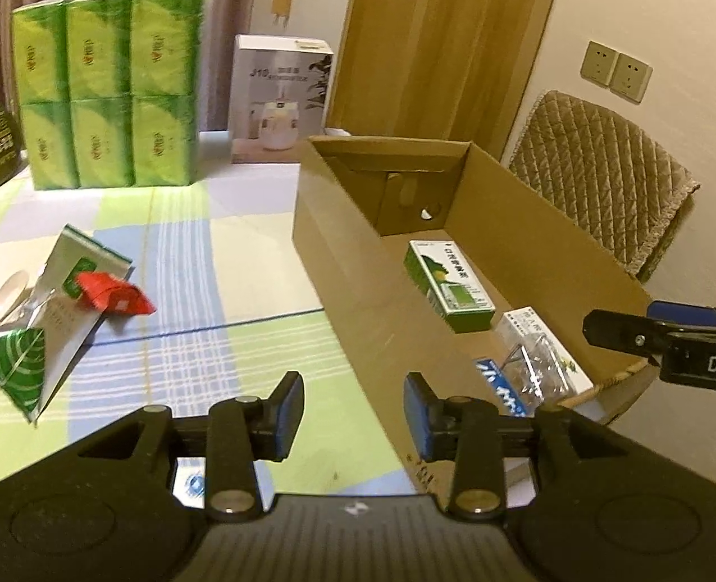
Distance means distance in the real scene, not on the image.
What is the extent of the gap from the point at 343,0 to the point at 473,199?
1.517 ft

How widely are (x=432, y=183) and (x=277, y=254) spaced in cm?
19.8

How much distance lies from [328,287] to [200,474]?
7.62 inches

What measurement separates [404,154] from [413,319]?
0.255 m

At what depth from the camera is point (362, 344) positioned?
318mm

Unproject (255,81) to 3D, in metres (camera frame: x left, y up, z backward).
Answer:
(0.138, 0.282, -0.506)

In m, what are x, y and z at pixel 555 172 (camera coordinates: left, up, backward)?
(-0.418, 0.248, -0.791)

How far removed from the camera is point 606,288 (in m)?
0.326

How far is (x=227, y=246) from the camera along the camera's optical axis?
43.7cm

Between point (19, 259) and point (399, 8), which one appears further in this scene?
point (399, 8)

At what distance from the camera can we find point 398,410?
0.278m

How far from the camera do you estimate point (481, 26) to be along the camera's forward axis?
2.352ft

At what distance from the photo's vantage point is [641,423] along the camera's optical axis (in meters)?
0.733

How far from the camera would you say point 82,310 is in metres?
0.298

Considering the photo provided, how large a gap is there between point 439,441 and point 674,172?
74.4 cm

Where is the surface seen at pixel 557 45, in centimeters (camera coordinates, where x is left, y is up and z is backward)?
(-46.0, 56.1, -76.3)

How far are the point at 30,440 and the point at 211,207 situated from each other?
0.346 m

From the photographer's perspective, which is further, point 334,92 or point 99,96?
point 334,92

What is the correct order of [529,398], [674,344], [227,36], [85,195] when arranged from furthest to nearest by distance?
[227,36]
[85,195]
[529,398]
[674,344]

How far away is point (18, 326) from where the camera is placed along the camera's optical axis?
24.5 centimetres

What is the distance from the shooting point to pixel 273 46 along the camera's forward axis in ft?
1.598

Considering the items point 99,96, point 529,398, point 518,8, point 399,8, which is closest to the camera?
point 529,398

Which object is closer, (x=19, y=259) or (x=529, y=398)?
(x=529, y=398)
